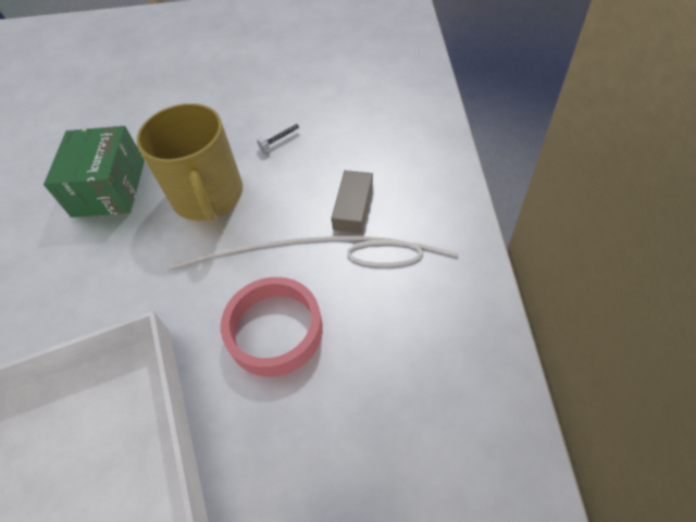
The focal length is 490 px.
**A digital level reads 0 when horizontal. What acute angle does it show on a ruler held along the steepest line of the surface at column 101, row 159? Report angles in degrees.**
0 deg.

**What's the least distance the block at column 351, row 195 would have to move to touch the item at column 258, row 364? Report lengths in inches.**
3 inches.

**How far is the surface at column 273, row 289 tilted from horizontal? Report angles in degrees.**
89 deg.

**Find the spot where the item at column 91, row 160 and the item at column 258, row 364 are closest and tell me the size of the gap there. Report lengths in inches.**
8 inches.

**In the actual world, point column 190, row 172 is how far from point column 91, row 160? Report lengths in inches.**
5 inches.

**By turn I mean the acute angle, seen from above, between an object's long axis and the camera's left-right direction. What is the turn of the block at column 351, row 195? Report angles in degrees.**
79 deg.

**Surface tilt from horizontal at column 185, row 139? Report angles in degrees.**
90 deg.

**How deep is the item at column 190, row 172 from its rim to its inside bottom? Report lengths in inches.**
4 inches.

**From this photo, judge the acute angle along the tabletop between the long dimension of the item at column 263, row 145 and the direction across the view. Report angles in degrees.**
38 deg.

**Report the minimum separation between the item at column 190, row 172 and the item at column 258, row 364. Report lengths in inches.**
3 inches.

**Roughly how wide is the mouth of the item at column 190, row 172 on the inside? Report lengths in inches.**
3 inches.

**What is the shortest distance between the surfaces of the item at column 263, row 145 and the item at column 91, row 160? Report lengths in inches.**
6 inches.

